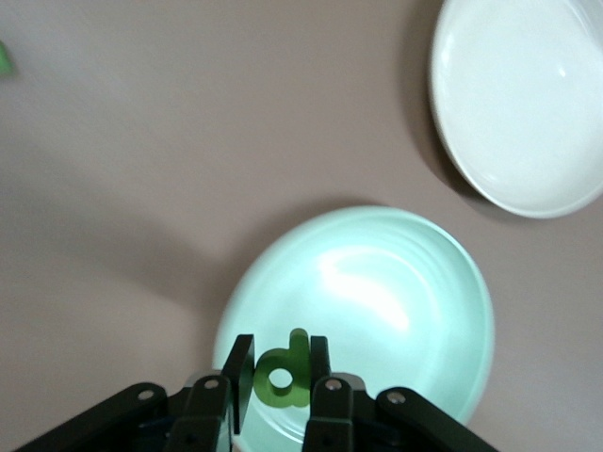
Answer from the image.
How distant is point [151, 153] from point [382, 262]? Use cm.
I get 16.6 centimetres.
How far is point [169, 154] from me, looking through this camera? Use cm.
The depth is 22.4 centimetres.
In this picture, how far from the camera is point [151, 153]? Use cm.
Depth: 22.1 centimetres.
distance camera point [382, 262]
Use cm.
Approximately 25.5 centimetres.
